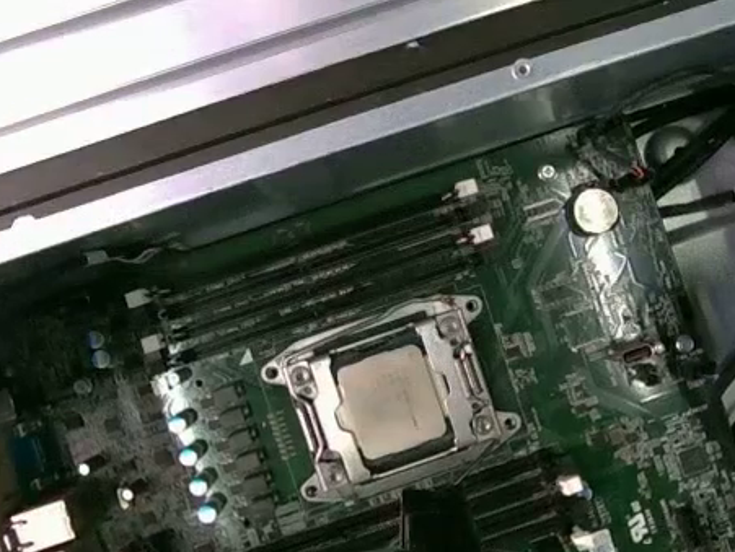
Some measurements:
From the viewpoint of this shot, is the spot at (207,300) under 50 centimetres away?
yes
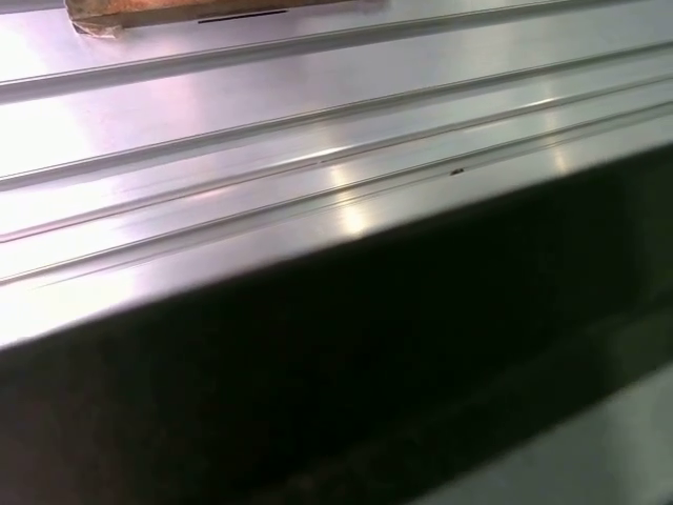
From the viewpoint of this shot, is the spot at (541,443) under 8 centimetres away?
no
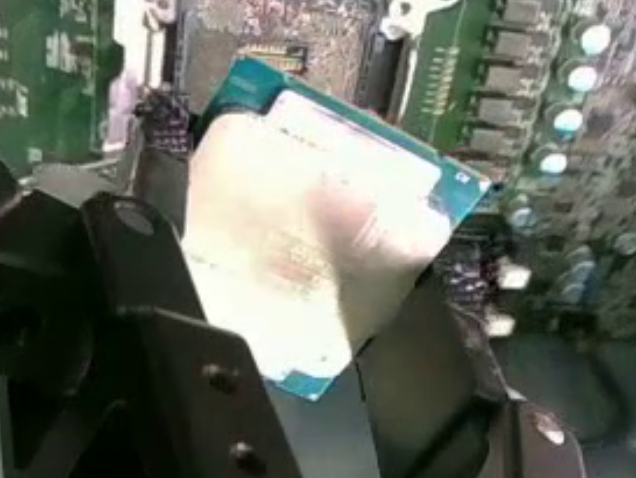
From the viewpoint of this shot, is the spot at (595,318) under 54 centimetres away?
yes
